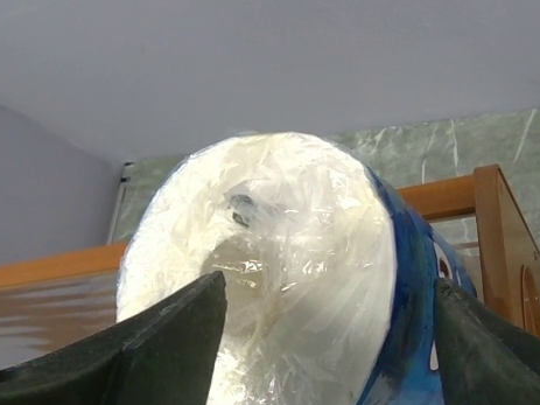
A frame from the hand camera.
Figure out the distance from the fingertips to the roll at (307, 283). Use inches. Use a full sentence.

From the fingertips, the distance to the roll at (307, 283) comes to 0.2 inches.

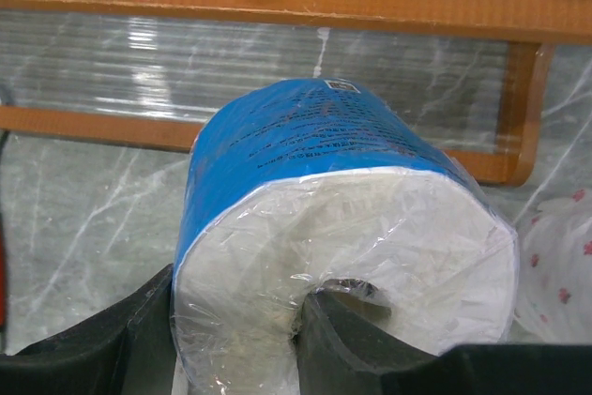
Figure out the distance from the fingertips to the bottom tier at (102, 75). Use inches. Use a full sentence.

From the fingertips, the distance to the bottom tier at (102, 75) comes to 11.5 inches.

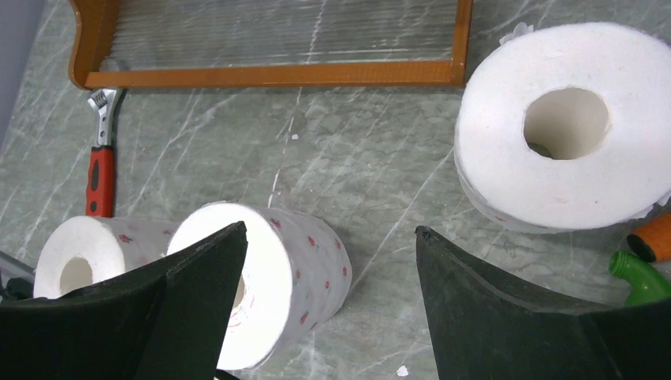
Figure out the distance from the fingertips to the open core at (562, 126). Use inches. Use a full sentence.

From the fingertips, the distance to the open core at (562, 126) comes to 6.2 inches.

